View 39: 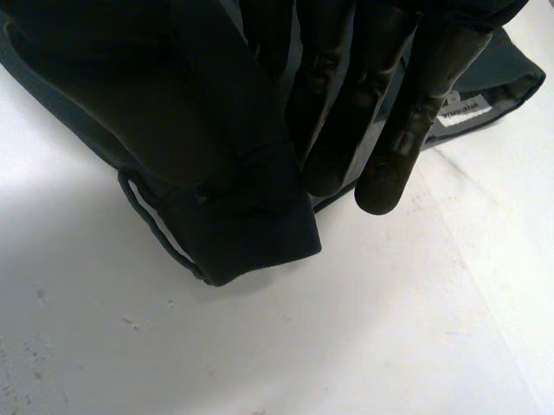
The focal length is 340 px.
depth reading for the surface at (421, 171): 23.9 cm
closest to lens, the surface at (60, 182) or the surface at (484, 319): the surface at (60, 182)
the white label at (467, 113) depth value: 27.9 cm
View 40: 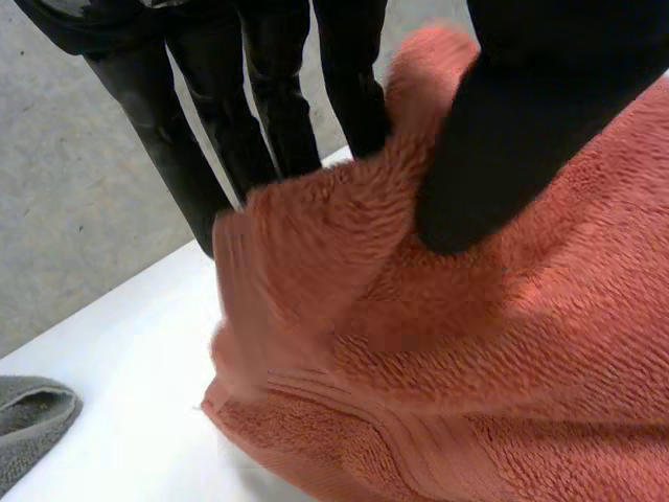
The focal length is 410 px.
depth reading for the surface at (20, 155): 53.4 cm
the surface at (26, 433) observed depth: 29.4 cm
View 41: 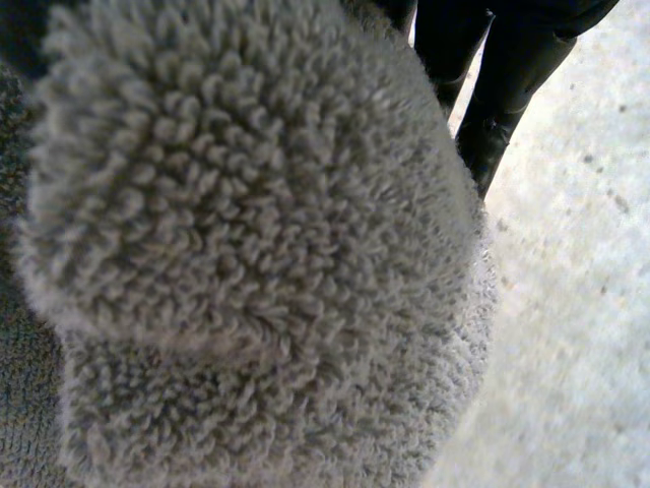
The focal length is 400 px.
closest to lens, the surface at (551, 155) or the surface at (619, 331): the surface at (619, 331)
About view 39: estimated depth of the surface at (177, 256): 14.1 cm
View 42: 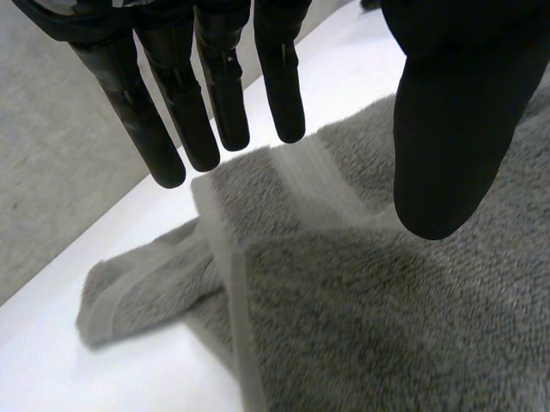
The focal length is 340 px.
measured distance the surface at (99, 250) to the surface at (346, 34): 55.5 cm
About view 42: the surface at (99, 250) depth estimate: 46.8 cm
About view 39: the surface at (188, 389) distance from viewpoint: 13.0 cm
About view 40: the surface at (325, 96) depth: 73.7 cm
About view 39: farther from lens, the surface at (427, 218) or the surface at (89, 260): the surface at (427, 218)
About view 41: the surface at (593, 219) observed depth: 54.0 cm
